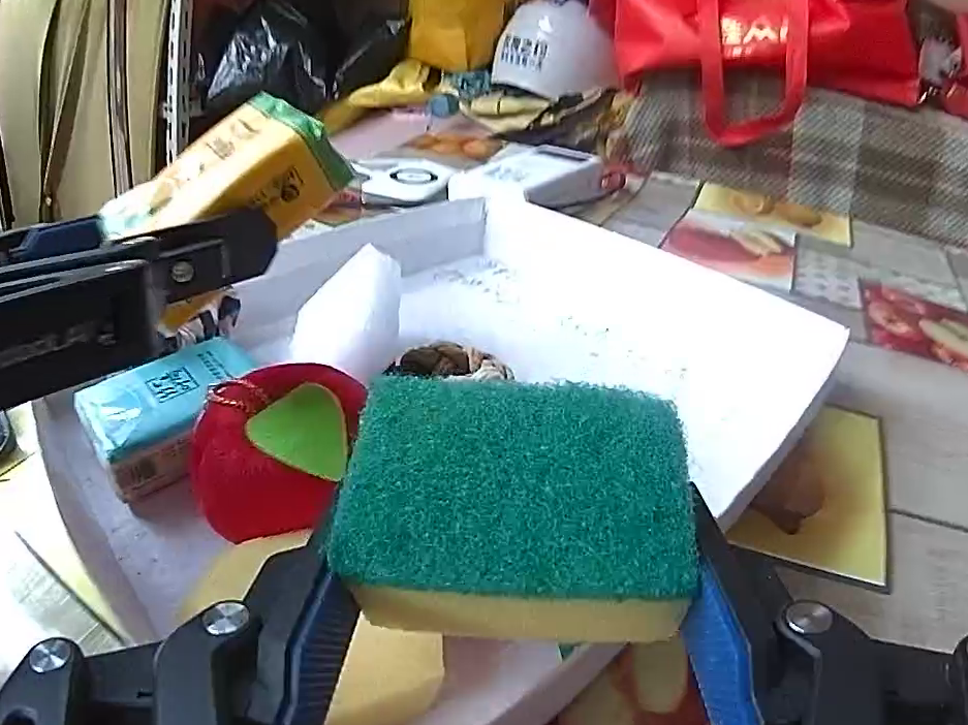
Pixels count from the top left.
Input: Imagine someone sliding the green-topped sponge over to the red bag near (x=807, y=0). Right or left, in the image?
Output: right
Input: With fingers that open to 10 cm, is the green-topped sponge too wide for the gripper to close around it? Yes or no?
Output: No.
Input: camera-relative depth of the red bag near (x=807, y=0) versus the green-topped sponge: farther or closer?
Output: farther
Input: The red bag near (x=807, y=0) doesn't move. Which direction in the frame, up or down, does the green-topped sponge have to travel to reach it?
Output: up
